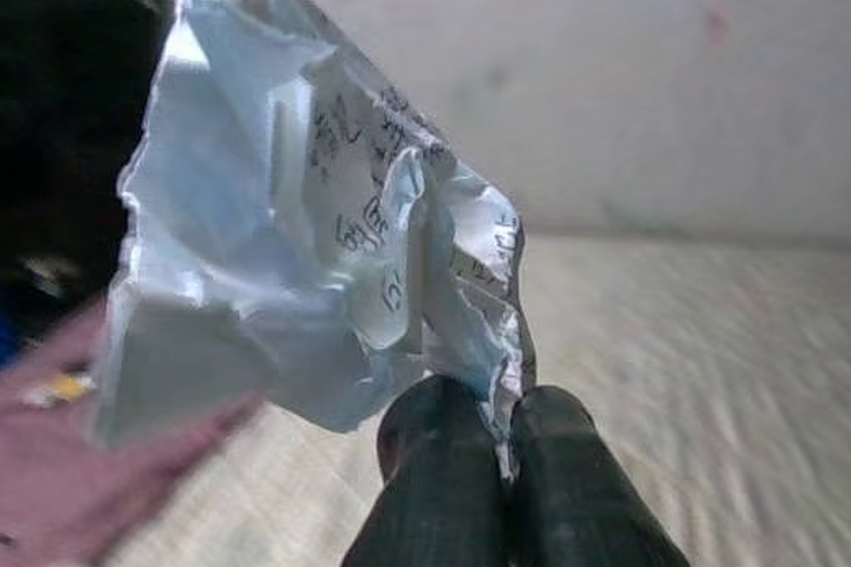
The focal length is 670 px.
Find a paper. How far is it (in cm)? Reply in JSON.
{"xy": [317, 256], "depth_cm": 9.3}
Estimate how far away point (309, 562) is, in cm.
62.3
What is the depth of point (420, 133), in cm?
10.7
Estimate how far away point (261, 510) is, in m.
0.69
